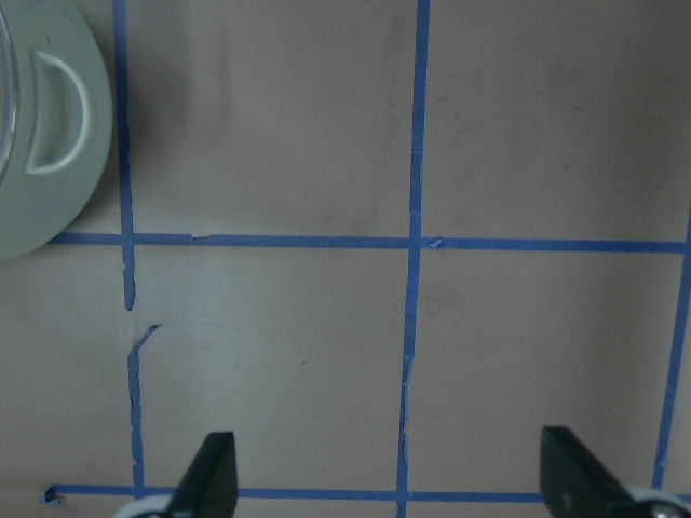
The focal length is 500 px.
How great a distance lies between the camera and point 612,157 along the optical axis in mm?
413

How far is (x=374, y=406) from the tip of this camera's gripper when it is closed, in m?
0.30

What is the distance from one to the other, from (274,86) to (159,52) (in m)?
0.10

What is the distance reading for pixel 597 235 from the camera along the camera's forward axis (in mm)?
424

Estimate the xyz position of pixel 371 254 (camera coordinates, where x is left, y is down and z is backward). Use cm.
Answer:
(-2.1, -0.4, -42.8)

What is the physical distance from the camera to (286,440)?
1.503 ft

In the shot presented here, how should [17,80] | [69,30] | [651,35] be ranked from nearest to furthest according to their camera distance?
[17,80], [69,30], [651,35]

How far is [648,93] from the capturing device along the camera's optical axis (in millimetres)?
404

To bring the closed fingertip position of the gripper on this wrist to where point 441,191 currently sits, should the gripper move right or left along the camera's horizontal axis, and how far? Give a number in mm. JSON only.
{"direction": "right", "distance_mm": 66}

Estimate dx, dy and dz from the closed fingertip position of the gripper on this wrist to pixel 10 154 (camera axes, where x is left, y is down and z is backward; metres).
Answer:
(0.206, -0.118, -0.128)

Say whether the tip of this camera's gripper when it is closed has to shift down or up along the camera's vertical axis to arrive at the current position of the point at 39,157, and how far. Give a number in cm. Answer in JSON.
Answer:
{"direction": "up", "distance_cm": 11.9}

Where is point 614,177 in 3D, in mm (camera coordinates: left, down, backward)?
(-221, -68, -416)

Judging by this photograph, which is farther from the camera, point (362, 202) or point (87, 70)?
point (362, 202)

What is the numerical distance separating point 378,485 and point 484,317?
0.18 meters

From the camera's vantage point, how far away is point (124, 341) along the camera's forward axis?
1.452ft

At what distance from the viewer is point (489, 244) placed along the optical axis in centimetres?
42.6

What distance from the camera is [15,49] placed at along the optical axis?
10.86 inches

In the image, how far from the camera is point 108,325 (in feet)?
1.44

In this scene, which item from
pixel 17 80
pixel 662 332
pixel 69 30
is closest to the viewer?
pixel 17 80

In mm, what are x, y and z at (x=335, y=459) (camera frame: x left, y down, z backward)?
(12, 184, -461)

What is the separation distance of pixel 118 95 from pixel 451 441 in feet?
1.36

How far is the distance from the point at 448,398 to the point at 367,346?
0.09m

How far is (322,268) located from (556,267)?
0.656ft

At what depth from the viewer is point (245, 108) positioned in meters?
0.41

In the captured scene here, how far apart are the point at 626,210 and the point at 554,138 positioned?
8.8cm

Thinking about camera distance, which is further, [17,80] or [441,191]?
[441,191]

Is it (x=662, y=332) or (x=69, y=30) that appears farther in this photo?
(x=662, y=332)
